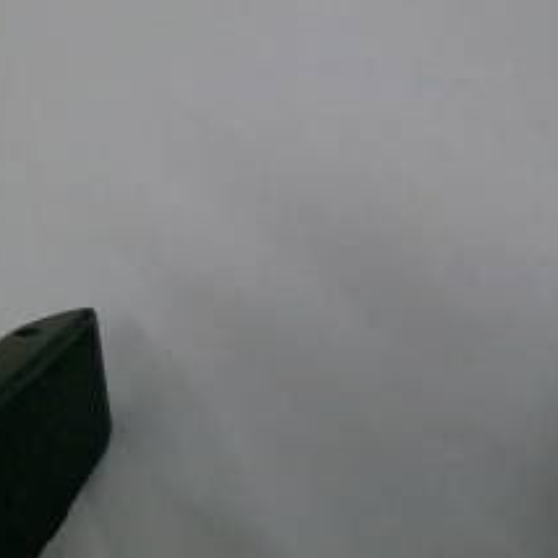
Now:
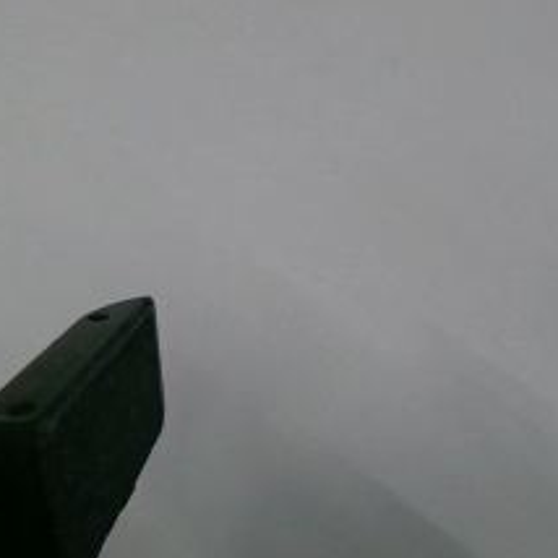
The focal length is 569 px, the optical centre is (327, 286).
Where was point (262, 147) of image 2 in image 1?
out of view
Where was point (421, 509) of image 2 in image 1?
[536, 384]
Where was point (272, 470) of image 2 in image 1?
[350, 332]
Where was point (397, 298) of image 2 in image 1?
[514, 128]
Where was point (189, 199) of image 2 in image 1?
[253, 18]
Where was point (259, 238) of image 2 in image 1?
[338, 60]
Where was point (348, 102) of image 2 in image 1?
out of view
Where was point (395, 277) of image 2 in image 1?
[511, 103]
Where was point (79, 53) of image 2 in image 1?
out of view
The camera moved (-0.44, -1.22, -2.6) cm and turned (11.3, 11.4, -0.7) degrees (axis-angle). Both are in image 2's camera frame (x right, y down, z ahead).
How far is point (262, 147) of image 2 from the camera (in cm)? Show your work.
Match in image 1: out of view, so can't triangulate
Depth by eye ≈ 18.8 cm
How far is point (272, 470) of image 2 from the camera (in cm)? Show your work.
Match in image 1: (350, 332)
Lens distortion: small
Without the rotation = (350, 332) rotated by (-11.3, -11.4, 0.7) degrees = (233, 450)
Parallax in x = 233 - 272 = -39 px
Pixels from centre = 233 - 327 = -94 px
Depth = (focal length * move right - pixels from centre * move ahead) / parallax = (569 * (-0.44) - (-94) * (-2.6)) / (-39) = (-250.36 - 244.4) / (-39) = -494.76 / (-39) = 12.7 cm
